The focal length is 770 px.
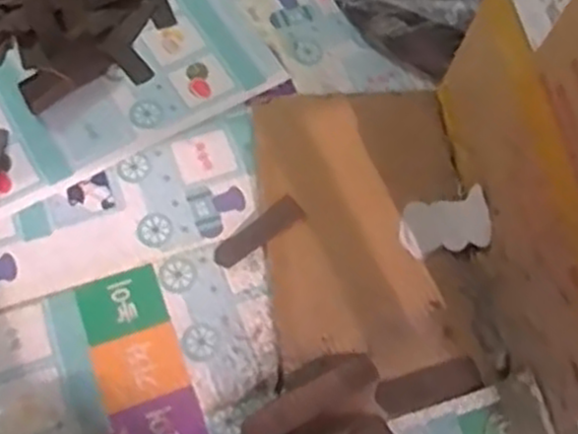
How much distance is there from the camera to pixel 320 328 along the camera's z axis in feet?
2.556

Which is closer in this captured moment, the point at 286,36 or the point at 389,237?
the point at 389,237

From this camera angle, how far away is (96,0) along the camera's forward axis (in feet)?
2.990

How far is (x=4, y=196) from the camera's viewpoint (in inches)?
32.03

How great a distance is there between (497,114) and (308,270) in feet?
0.815

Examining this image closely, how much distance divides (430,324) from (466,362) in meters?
0.049

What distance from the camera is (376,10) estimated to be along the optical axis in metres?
0.914

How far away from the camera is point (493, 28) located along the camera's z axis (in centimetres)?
76.1

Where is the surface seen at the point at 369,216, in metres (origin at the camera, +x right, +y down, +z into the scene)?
(0.086, -0.002, 0.836)

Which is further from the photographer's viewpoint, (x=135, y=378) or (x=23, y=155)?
(x=23, y=155)

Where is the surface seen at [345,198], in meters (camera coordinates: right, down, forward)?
(0.061, -0.021, 0.844)

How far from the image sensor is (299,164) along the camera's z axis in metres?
0.858

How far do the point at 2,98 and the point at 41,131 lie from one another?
0.062 meters

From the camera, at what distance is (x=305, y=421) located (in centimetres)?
73.1

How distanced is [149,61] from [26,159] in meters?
0.183

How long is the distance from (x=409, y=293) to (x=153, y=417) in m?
0.280

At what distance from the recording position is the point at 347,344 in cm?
76.9

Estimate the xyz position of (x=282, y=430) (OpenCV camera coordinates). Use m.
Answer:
(-0.007, 0.197, 0.732)

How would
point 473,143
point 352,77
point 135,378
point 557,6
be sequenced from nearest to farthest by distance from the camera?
point 557,6 → point 135,378 → point 473,143 → point 352,77

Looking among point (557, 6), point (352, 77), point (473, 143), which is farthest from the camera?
point (352, 77)

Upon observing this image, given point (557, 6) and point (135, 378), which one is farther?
point (135, 378)

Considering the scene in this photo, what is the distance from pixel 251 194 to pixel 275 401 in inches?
8.83

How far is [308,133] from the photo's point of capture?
2.880ft
